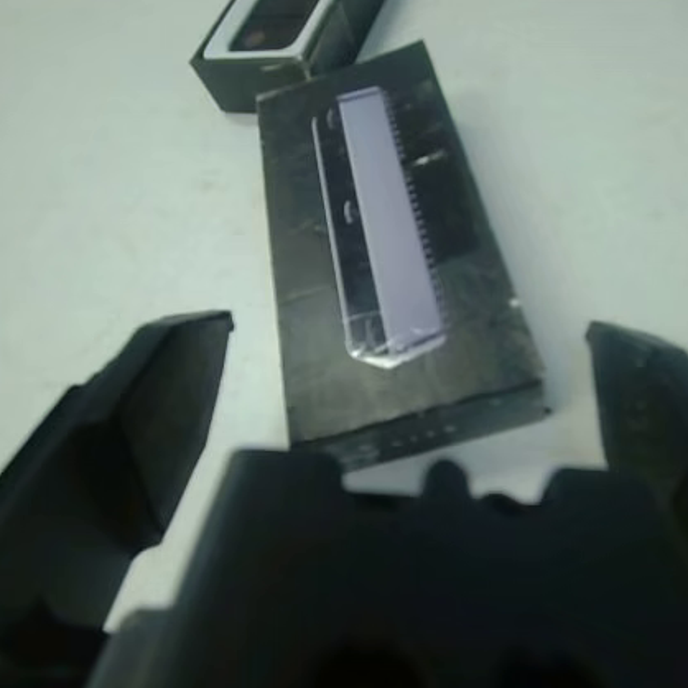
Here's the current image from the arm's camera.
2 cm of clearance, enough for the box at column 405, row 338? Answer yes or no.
No.
